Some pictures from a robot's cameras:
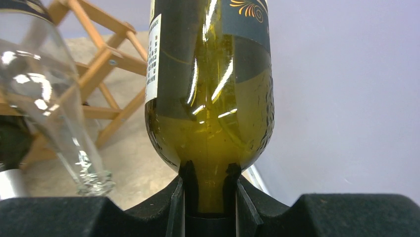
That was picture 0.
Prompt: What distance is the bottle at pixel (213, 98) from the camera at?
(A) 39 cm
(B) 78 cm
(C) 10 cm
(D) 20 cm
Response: (C) 10 cm

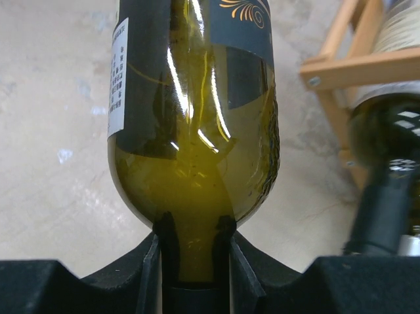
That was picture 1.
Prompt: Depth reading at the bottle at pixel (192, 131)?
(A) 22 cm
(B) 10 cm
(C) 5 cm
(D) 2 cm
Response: (B) 10 cm

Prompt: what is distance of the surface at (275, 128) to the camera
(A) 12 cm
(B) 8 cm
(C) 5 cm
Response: (A) 12 cm

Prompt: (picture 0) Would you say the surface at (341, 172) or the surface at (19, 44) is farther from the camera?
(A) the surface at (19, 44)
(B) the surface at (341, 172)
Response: (B) the surface at (341, 172)

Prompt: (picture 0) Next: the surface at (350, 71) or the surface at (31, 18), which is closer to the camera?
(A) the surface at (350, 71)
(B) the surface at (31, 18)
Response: (B) the surface at (31, 18)

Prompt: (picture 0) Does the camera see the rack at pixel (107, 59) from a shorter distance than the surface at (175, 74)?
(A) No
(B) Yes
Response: (A) No

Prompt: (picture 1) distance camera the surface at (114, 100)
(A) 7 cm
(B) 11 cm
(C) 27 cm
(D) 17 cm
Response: (B) 11 cm

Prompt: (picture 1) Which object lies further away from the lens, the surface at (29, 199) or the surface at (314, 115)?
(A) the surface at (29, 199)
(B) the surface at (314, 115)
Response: (B) the surface at (314, 115)

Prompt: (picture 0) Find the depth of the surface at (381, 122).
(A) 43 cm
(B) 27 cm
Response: (B) 27 cm

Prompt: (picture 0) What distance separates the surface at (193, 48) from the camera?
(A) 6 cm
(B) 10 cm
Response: (B) 10 cm

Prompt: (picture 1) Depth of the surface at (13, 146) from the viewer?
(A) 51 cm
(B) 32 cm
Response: (B) 32 cm

